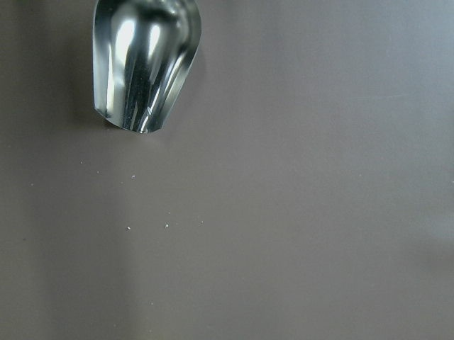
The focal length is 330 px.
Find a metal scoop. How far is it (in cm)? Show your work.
Pixel: (145, 64)
Edges: (92, 66), (190, 66)
Apparent size = 190 - 92 = 98 px
Physical size: about 9.0 cm
Depth = focal length * physical size / apparent size = 330 * 9.0 / 98 = 30.3 cm
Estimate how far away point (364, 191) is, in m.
0.371
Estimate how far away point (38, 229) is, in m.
0.338
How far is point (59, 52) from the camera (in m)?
0.327
